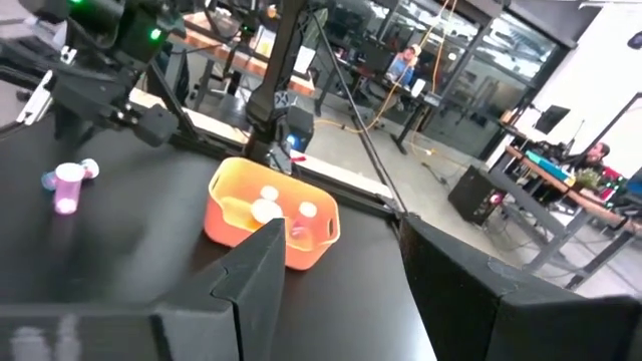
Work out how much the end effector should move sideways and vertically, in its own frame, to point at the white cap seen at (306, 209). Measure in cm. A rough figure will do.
To line the gripper up with the white cap seen at (306, 209) in its own frame, it should move 3 cm to the left and 18 cm down.
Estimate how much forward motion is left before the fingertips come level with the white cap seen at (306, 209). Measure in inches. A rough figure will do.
15 in ahead.
